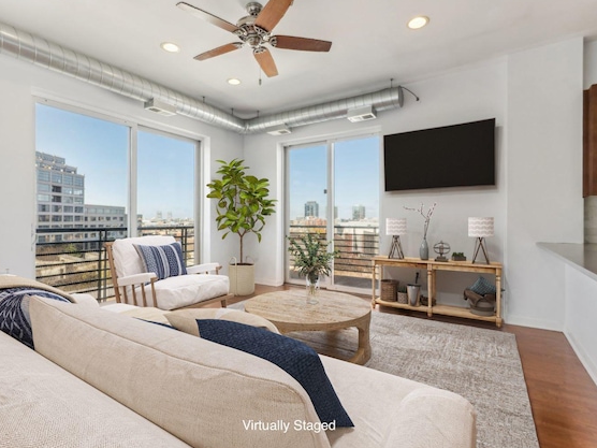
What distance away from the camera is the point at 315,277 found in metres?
2.67

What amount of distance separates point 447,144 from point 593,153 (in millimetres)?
1299

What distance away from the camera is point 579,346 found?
2763 mm

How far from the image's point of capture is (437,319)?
3.65m

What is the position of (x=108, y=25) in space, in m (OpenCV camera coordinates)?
(-1.68, -1.76, 2.80)

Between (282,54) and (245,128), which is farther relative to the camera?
(245,128)

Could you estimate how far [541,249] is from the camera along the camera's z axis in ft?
11.1

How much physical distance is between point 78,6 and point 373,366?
363 centimetres

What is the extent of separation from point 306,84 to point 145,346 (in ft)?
13.3

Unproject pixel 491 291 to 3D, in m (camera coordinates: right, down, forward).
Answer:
(2.07, 0.73, 3.55)

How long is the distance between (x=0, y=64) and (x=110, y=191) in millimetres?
1513

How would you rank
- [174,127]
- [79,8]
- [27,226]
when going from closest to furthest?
[79,8] < [27,226] < [174,127]

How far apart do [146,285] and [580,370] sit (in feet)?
12.1

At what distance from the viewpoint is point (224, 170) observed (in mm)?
4874

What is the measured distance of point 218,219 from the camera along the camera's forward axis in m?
4.86

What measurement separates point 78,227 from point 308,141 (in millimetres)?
3438

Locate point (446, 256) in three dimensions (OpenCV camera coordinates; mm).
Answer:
(1792, 390, 3995)

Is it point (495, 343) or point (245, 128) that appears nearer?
point (495, 343)

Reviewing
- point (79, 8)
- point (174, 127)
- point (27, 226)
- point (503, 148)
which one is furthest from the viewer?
point (174, 127)

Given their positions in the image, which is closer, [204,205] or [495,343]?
[495,343]

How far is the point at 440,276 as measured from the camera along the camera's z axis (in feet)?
13.2

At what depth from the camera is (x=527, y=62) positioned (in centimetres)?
345

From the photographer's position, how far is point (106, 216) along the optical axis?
3818mm
